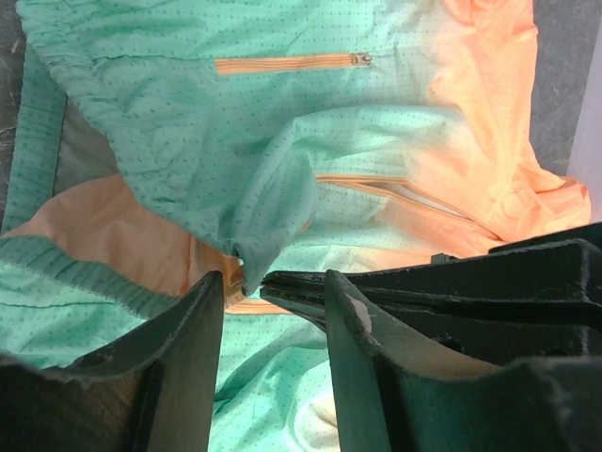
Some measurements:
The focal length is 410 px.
depth of point x=490, y=89
In millimetres, please.
505 mm
depth of point x=469, y=230
In millimetres, please.
539 mm
depth of point x=503, y=84
In millimetres, please.
517 mm
depth of point x=101, y=94
In millimetres, please.
200 mm
depth of point x=278, y=101
In millimetres, please.
296 mm
depth of point x=286, y=141
In millimetres, please.
297 mm
How far from the camera would you say point x=522, y=369 is, in millimetres?
35 mm
